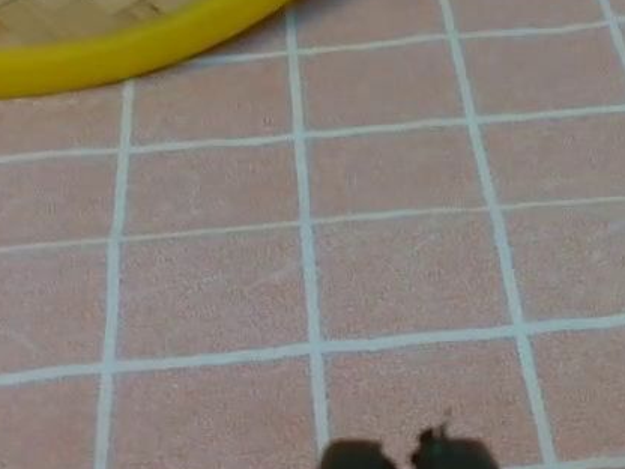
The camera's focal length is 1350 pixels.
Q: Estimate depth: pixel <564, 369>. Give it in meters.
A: 0.304 meters.
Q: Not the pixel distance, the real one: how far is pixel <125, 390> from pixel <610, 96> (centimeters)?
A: I'd say 15.9 centimeters.
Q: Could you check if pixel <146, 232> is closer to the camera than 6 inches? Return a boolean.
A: false
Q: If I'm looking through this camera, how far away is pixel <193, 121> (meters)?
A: 0.377 meters from the camera.
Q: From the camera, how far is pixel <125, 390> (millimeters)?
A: The camera is 308 millimeters from pixel <125, 390>.
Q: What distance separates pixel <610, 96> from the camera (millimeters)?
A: Roughly 374 millimeters.
